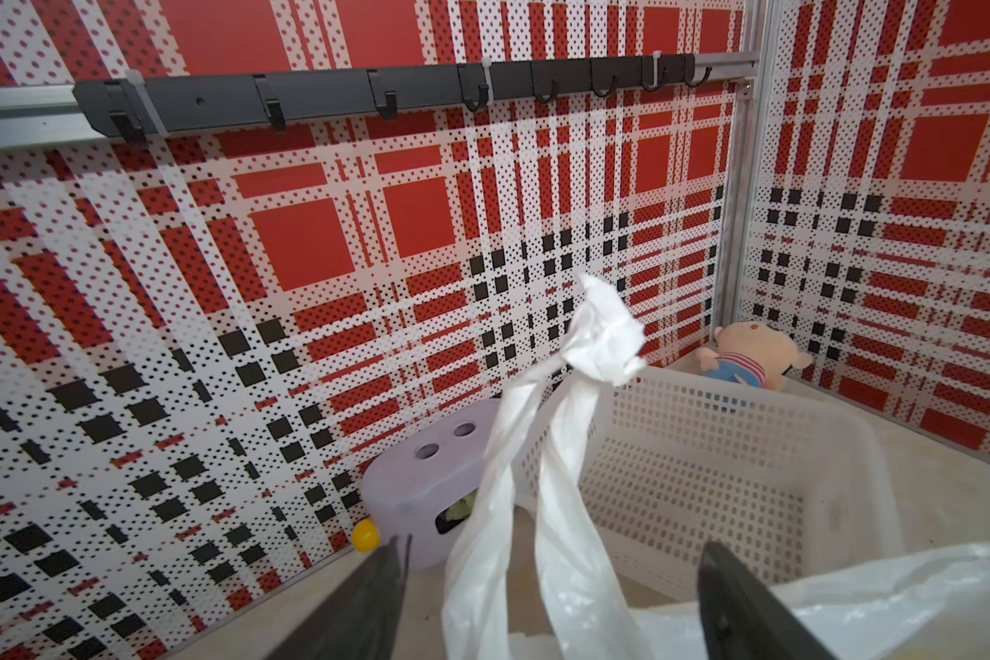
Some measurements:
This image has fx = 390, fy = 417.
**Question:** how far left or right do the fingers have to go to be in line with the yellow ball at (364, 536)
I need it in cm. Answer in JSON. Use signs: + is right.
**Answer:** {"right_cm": -19.6}

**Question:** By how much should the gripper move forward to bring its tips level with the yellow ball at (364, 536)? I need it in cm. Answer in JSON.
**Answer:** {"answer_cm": 22.5}

